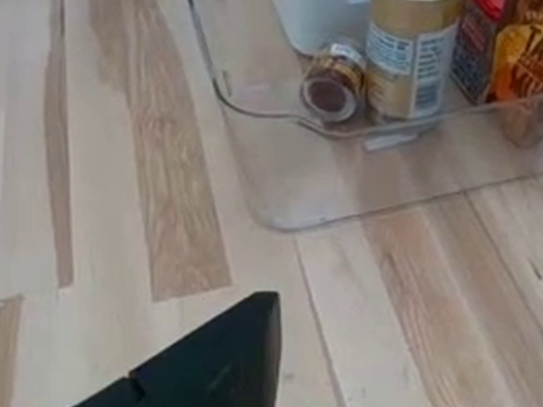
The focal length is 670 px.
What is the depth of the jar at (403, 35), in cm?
43.4
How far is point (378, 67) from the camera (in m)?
0.448
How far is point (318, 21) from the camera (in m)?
0.519
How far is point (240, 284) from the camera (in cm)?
40.2
